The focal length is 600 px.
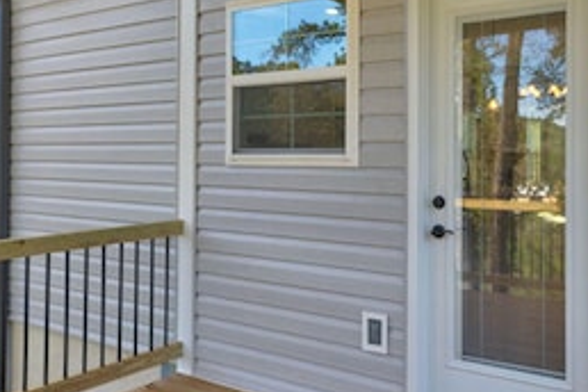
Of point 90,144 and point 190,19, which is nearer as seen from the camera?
point 190,19

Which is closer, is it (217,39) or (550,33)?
(550,33)

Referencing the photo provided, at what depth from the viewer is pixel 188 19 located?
369 centimetres

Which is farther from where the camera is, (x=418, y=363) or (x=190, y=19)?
(x=190, y=19)

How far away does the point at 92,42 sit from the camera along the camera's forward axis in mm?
4471

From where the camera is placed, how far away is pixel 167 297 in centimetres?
384

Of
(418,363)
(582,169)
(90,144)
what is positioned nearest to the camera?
(582,169)

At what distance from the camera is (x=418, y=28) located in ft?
8.64

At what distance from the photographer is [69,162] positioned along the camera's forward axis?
471 centimetres

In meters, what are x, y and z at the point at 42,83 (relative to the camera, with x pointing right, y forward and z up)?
(-1.81, 4.89, 0.87)

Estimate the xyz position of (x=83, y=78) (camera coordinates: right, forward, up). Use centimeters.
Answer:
(-142, 456, 85)

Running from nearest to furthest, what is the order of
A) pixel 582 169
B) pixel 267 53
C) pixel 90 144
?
pixel 582 169 < pixel 267 53 < pixel 90 144

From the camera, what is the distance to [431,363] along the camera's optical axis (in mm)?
2756

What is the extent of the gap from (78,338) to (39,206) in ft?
3.44

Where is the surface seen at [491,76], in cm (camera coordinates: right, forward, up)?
(87, 251, 53)

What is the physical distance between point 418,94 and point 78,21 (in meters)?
2.92

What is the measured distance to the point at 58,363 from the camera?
4.92 meters

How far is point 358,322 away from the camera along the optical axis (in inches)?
116

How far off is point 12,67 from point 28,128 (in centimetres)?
53

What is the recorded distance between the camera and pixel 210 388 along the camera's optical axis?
138 inches

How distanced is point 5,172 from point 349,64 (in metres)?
3.38

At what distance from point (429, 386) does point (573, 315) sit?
0.78 metres

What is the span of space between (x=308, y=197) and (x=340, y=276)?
1.44 ft
